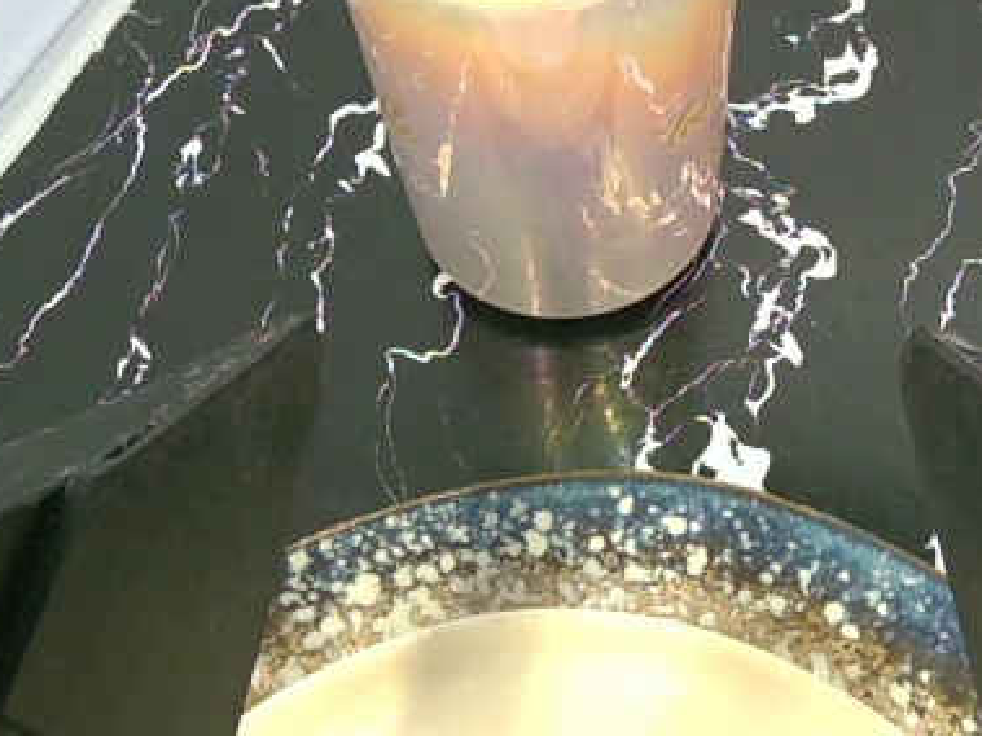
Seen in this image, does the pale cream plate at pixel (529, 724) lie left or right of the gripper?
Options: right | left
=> left
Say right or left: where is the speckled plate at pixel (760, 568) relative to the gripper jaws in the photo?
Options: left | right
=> right
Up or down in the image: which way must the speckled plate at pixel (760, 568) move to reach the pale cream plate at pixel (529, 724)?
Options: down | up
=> down
